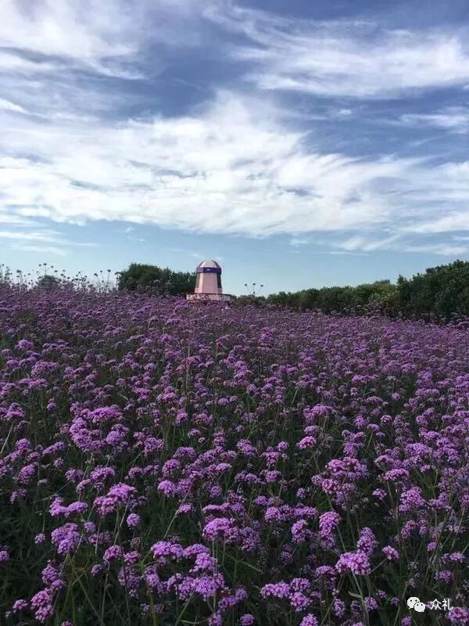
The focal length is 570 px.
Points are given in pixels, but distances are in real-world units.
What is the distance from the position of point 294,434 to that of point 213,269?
18991 millimetres

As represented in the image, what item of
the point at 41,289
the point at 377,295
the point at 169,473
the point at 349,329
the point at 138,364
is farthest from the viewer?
the point at 377,295

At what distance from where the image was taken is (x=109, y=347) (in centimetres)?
739

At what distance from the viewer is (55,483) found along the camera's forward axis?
14.7 feet

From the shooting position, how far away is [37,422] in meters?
4.87

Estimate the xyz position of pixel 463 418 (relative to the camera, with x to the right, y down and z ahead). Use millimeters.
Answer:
(1899, 870, 4680)

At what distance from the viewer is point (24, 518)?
365 cm

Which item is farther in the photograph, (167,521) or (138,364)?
(138,364)

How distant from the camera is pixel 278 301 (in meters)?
25.7

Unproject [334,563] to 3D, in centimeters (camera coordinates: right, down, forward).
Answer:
(62, 154, 350)

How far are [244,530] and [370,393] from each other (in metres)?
3.95

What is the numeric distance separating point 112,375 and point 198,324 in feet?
9.12

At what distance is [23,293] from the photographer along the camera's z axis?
1162 centimetres

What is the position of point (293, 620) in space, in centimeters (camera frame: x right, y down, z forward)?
(28, 148, 272)

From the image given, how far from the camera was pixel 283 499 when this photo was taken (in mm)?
4246

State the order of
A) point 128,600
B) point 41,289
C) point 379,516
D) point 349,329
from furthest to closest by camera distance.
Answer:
point 41,289, point 349,329, point 379,516, point 128,600

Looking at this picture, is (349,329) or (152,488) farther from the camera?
(349,329)

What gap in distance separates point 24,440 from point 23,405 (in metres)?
1.46

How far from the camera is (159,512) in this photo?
12.6ft

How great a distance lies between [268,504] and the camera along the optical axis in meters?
3.57

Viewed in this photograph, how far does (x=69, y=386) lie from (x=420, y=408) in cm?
382

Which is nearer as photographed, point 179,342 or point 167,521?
point 167,521

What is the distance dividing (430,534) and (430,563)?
0.43 meters
